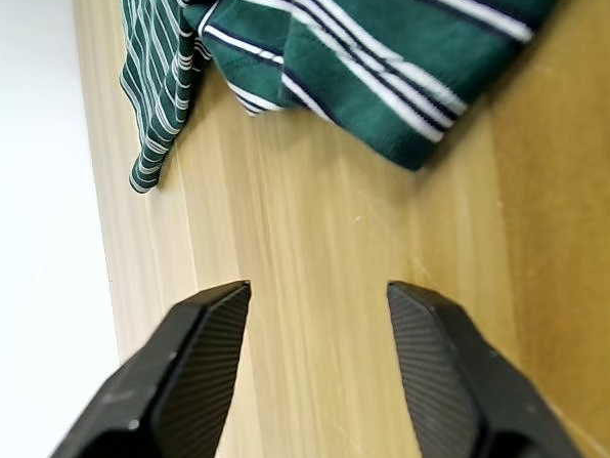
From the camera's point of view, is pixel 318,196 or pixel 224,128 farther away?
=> pixel 224,128
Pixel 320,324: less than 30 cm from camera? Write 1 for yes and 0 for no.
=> 1
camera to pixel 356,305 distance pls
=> about 12.6 cm
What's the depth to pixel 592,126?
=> about 6.5 cm
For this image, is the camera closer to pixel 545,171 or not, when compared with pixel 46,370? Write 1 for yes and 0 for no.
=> 1
